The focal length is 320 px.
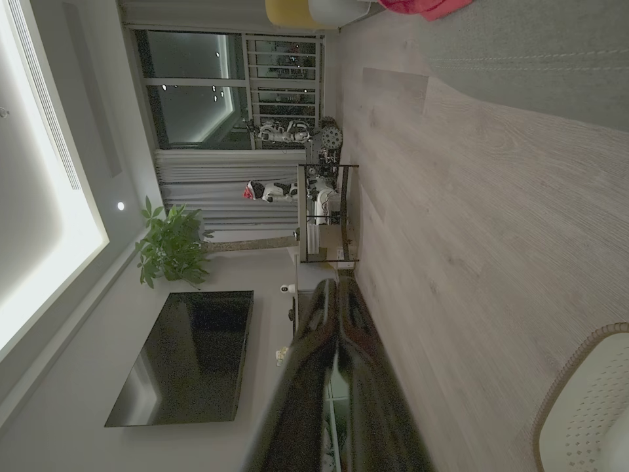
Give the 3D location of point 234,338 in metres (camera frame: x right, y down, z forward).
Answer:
(-0.629, 0.815, 2.649)

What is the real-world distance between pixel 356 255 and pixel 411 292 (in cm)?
124.7

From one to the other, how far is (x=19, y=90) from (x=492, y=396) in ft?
13.31

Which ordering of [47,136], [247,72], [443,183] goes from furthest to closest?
[247,72], [47,136], [443,183]

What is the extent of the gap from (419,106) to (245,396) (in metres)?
2.04

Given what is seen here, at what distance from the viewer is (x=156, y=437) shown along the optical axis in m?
2.08

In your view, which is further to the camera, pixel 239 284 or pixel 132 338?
pixel 239 284

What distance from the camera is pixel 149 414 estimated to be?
218.8 cm

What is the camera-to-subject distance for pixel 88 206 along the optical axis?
3.54 m

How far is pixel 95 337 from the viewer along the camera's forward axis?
9.569 feet

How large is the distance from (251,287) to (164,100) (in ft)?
8.92

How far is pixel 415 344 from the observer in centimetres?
140.8

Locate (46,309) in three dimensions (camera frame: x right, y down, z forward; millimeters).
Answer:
(-2228, 614, 2824)

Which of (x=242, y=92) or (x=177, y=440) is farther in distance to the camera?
(x=242, y=92)

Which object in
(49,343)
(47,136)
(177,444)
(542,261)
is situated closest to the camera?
(542,261)

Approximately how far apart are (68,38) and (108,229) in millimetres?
2000

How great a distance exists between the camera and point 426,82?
3.924ft

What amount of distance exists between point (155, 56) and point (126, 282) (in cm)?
263.2

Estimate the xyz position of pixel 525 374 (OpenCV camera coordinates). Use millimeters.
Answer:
(466, 307, 693)

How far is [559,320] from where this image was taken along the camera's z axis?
0.59m

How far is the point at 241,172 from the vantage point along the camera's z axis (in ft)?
13.51

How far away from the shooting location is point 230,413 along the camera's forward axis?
2097 millimetres

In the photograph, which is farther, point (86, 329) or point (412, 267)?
point (86, 329)
